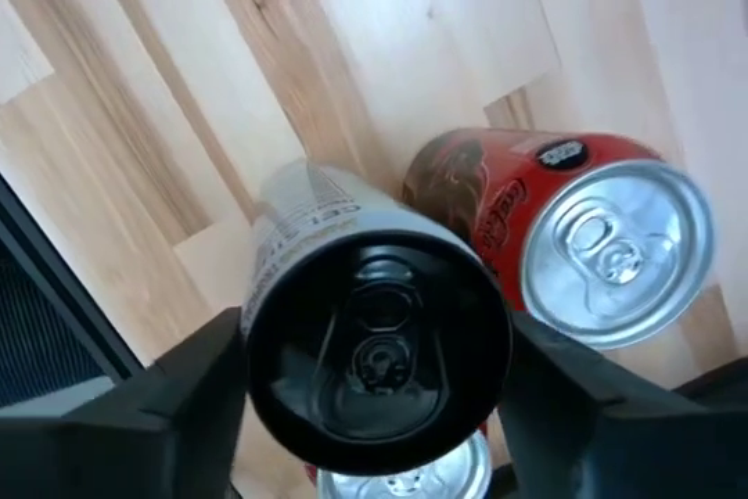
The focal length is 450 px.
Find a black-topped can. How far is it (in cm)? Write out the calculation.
Position in the image: (377, 323)
Edge pixels: (243, 306), (510, 343)
Span in the image = √((510 − 243)² + (343 − 306)²) = 270 px
Actual span ≈ 5.2 cm
Distance = focal length × actual span / span in the image = 450 × 5.2 / 270 = 8.7 cm
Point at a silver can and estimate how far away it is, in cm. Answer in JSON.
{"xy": [453, 477], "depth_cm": 14.4}
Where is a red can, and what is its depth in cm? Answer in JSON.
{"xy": [579, 216], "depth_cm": 11.9}
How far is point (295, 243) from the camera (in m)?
0.092
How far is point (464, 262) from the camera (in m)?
0.084
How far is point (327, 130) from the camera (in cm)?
23.0
